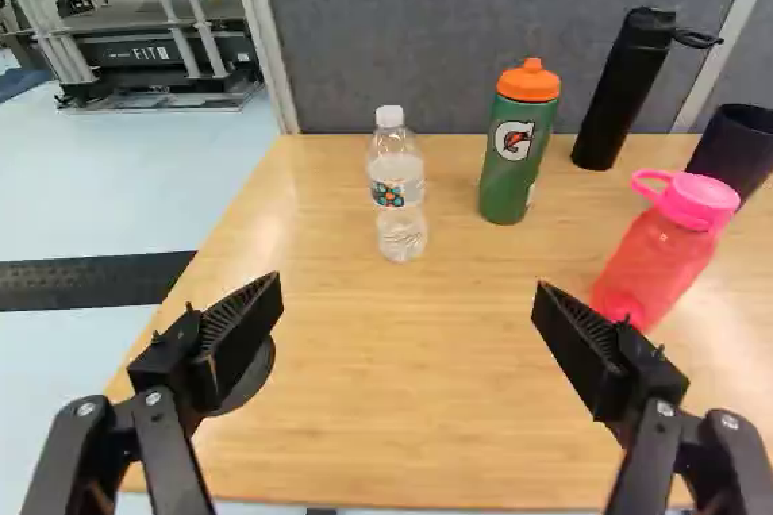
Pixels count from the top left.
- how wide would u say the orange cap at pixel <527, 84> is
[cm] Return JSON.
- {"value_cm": 6.6}
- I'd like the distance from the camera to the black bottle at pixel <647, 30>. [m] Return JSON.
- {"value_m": 0.433}
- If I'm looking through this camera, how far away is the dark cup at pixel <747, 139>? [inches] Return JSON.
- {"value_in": 13.6}
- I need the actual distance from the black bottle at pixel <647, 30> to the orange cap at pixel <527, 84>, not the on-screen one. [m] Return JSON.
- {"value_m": 0.242}
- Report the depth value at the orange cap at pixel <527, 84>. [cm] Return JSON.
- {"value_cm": 34.9}
